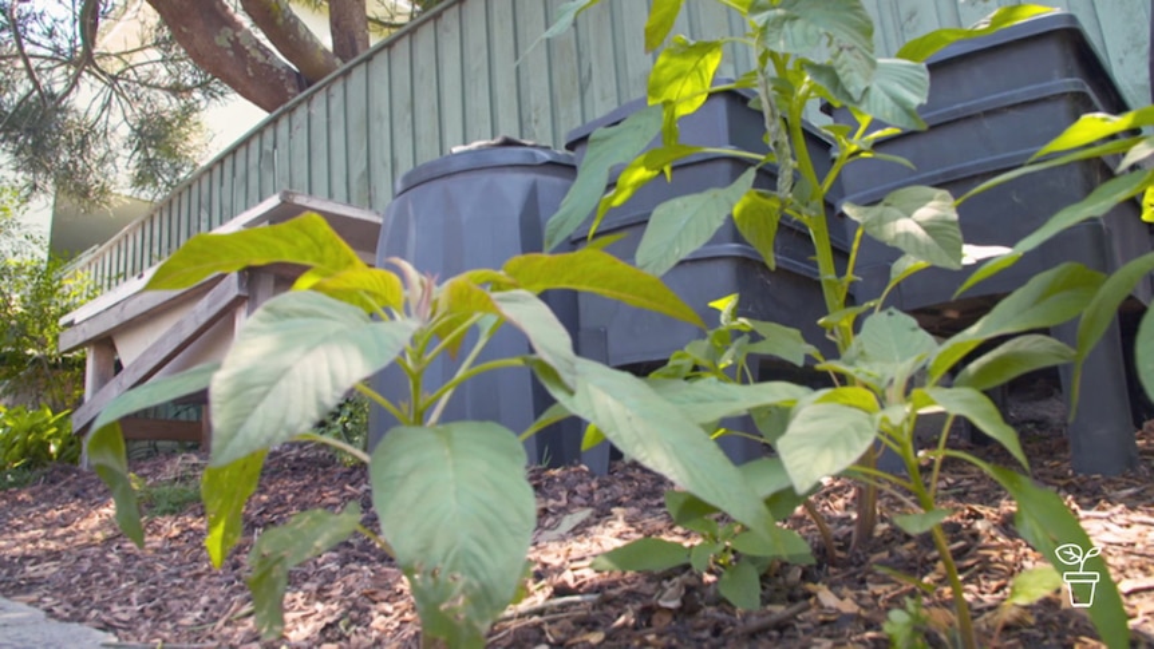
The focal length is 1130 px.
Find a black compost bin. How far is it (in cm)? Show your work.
Pixel: (482, 237)
Endpoints: (471, 151), (530, 459)
Size in the image = √((530 − 471)² + (459 − 151)²) = 314 px
True size ≈ 75.8 cm
Depth = focal length × true size / size in the image = 1130 × 75.8 / 314 = 272.8 cm
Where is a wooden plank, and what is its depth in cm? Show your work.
Pixel: (165, 348)
Endpoints: (72, 426), (242, 283)
Size in the image = √((242 − 72)² + (426 − 283)²) = 222 px
True size ≈ 74.7 cm
Depth = focal length × true size / size in the image = 1130 × 74.7 / 222 = 380.2 cm
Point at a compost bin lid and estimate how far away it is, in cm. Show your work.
Pixel: (483, 159)
Endpoints: (396, 182), (572, 154)
Size in the image = √((572 − 396)² + (182 − 154)²) = 178 px
True size ≈ 43.6 cm
Depth = focal length × true size / size in the image = 1130 × 43.6 / 178 = 276.8 cm
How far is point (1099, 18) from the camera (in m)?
2.846
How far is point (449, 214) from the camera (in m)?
2.725
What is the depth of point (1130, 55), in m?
2.802
